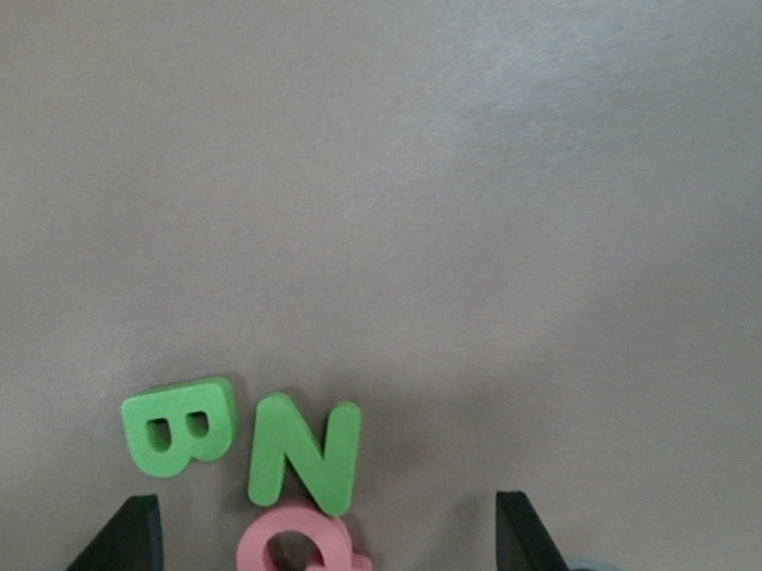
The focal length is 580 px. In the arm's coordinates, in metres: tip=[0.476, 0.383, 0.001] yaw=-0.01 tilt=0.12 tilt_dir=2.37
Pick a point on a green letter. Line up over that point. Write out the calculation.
Green letter: pixel (285, 441)
Spot straight below the gripper: (328, 504)
Gap right in the image ~ -0.012 m
Gap up in the image ~ 0.019 m
Image right, in the arm's axes = (cos(yaw), sin(yaw)) = (cos(-0.01), sin(-0.01)) = (1.000, -0.010)
Image up, in the arm's axes = (-sin(yaw), cos(yaw)) = (0.010, 1.000)
Move = gap right * image right + gap up * image up = -0.012 * (1.000, -0.010) + 0.019 * (0.010, 1.000) = (-0.012, 0.019) m
Goal = tip + move = (0.476, 0.383) + (-0.012, 0.019) = (0.464, 0.402) m
Distance to move = sqrt((-0.012)**2 + 0.019**2) = 0.022 m
Lined up already (within 0.02 m)? 0.022 >= 0.02, so no
